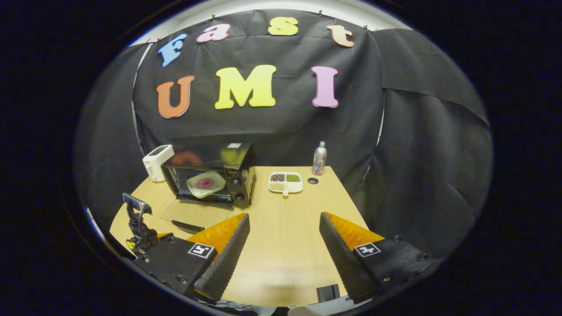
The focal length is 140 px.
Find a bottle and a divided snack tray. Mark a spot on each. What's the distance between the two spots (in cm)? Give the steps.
Bottle: pixel (318, 163), depth ≈ 68.3 cm
Divided snack tray: pixel (282, 185), depth ≈ 61.0 cm
Difference in the image plane ≈ 21.5 cm
Depth difference = 68.3 − 61.0 = 7.3 cm
Total distance = √(difference in the image plane² + depth difference²) = √(21.5² + 7.3²) = 22.7 cm
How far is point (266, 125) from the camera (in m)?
0.793
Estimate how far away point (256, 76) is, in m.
0.663
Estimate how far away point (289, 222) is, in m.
0.437
